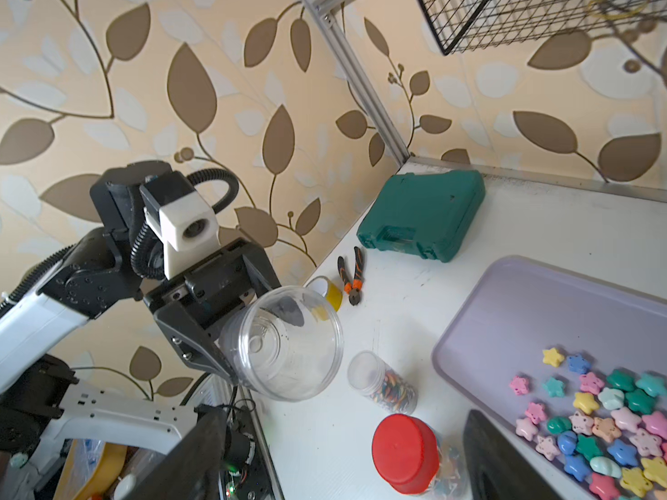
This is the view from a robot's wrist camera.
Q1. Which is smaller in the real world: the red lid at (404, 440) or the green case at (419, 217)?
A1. red lid

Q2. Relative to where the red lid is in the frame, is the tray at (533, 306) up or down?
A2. up

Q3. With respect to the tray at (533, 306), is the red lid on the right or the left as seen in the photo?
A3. left

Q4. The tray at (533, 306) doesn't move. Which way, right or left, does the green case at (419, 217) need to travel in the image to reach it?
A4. right

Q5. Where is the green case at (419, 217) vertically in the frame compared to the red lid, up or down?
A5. up

